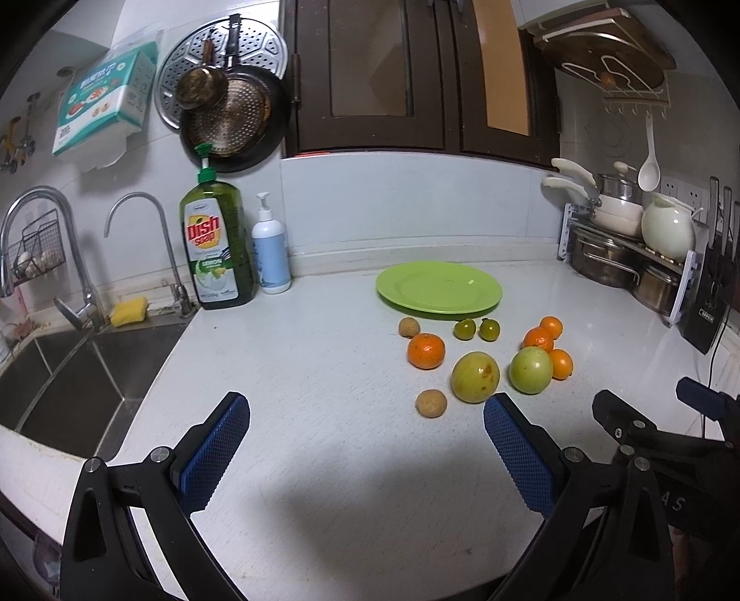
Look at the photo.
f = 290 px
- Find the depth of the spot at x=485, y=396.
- 246 mm
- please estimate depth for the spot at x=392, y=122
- 534 mm
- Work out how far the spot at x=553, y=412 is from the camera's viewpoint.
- 236 mm
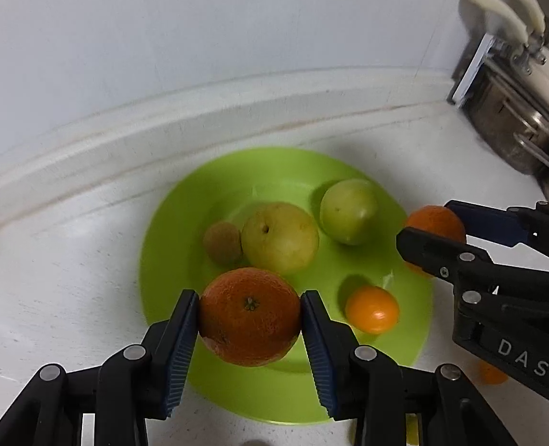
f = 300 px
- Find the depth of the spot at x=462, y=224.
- 146 mm
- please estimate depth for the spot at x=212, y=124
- 257 mm
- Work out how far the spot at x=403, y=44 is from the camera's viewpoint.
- 311 mm
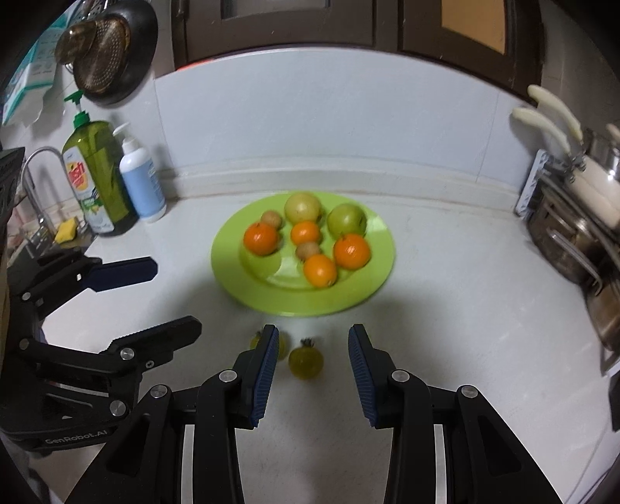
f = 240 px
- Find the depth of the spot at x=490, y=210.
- 384 mm
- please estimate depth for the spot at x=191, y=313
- 232 mm
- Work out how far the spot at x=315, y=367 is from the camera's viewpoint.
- 176 mm
